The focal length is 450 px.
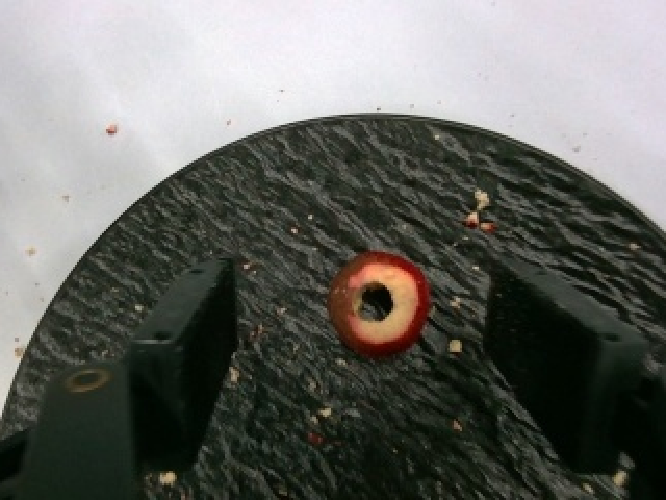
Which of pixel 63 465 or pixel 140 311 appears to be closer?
pixel 63 465

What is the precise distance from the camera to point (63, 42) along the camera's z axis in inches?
7.50

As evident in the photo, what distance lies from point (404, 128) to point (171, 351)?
3.98 inches

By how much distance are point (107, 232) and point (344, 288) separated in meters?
0.077

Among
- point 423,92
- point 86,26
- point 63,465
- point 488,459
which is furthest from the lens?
point 86,26

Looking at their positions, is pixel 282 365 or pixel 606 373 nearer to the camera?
pixel 606 373

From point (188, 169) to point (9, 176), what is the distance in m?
0.091

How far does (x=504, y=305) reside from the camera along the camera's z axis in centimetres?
9.2

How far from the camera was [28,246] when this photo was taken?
0.168m

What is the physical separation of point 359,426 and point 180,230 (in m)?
0.081

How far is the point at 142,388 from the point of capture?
65 millimetres

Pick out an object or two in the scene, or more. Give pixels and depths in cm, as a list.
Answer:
- red cored fruit slice [379, 303]: 12.4 cm
- round black textured plate [556, 219]: 13.1 cm

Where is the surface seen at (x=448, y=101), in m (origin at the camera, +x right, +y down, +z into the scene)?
(0.042, -0.054, 0.164)

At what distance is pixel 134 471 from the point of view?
0.047 m

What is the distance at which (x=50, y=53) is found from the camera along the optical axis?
0.190 metres

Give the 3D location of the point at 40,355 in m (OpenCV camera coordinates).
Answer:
(-0.088, 0.032, 0.134)

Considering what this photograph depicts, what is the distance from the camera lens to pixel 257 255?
0.143m

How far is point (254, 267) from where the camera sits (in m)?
0.143
